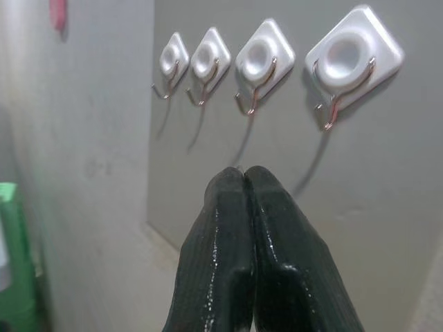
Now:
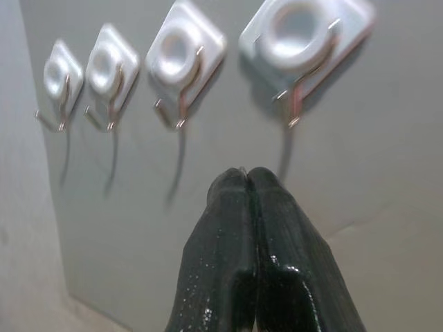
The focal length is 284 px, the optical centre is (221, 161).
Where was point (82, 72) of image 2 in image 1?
[189, 59]
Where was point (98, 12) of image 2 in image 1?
[209, 17]
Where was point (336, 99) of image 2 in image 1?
[364, 115]
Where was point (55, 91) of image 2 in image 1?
[166, 69]
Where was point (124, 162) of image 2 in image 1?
[205, 132]
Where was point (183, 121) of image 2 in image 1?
[252, 110]
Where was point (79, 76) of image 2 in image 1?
[185, 61]
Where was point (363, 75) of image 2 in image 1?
[386, 101]
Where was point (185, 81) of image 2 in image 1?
[260, 81]
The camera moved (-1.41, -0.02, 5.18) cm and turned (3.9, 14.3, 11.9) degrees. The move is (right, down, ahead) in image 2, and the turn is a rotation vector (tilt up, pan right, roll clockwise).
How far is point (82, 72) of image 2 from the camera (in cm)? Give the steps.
Same point in image 1: (189, 59)
Lens distortion: small
With the camera's turn undone = (189, 59) rotated by (-3.9, -14.3, -11.9) degrees = (96, 91)
Shift in y = 91 − 72 = 19 px
Pixels from centre = 91 − 161 = -70 px
Depth = (focal length × move down − pixels from centre × move ahead) / shift = (284 × (-0.02) − (-70) × 5.18) / 19 = (-5.68 − (-362.6)) / 19 = 356.92 / 19 = 18.8 cm
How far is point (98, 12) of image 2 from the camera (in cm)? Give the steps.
Same point in image 1: (209, 17)
Lens distortion: small
With the camera's turn undone = (209, 17) rotated by (-3.9, -14.3, -11.9) degrees = (109, 46)
Shift in y = 46 − 12 = 34 px
Pixels from centre = 46 − 161 = -115 px
Depth = (focal length × move down − pixels from centre × move ahead) / shift = (284 × (-0.02) − (-115) × 5.18) / 34 = (-5.68 − (-595.7)) / 34 = 590.02 / 34 = 17.4 cm
